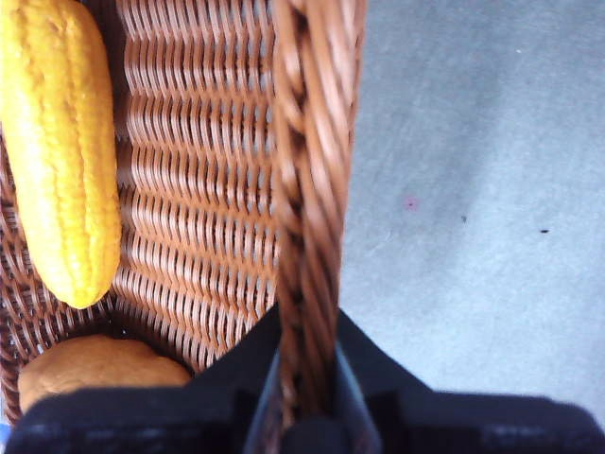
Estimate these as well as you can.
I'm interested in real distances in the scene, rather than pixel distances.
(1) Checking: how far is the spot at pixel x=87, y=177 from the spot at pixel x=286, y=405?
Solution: 15.2 cm
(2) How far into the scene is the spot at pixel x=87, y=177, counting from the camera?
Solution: 19.7 cm
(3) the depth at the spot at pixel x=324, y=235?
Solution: 9.5 cm
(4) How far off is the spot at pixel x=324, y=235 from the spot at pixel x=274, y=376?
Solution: 3.1 cm
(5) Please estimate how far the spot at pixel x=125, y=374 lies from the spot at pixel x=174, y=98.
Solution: 13.4 cm
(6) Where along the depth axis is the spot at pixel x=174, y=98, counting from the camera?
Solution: 18.6 cm
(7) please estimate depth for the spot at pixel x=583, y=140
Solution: 28.4 cm
